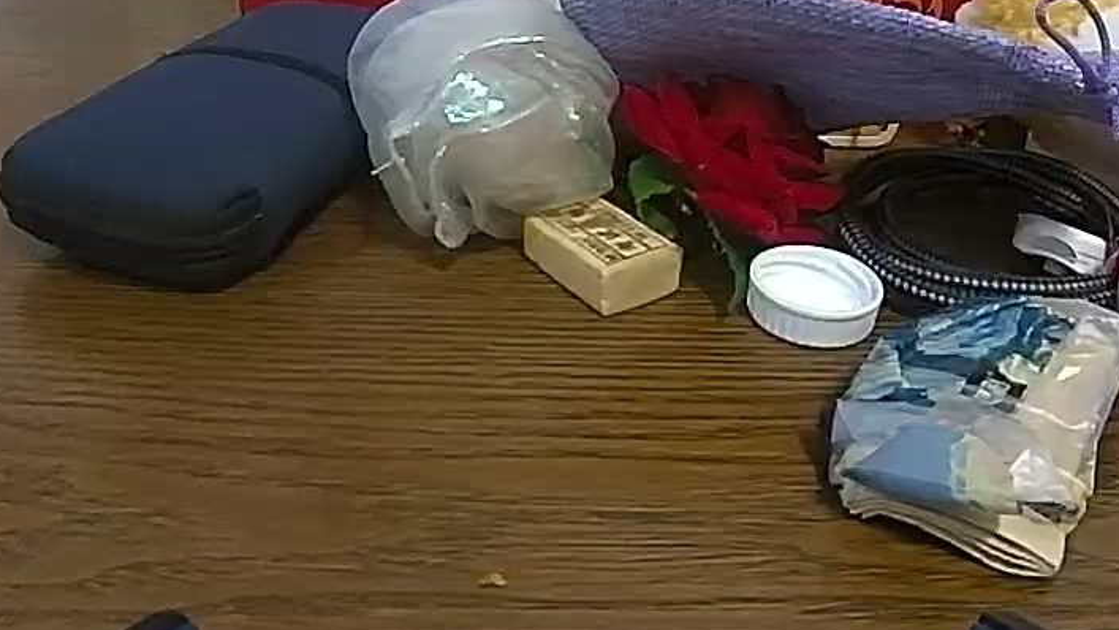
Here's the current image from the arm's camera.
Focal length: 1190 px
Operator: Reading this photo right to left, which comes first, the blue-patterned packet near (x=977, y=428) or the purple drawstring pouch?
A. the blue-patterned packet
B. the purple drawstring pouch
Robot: A.
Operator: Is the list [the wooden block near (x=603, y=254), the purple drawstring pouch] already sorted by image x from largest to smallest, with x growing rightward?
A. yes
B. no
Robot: B.
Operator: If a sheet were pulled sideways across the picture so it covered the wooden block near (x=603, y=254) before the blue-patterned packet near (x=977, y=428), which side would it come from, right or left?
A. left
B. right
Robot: A.
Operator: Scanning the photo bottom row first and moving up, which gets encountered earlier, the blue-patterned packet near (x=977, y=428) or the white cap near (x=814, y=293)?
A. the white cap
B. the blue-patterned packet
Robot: B.
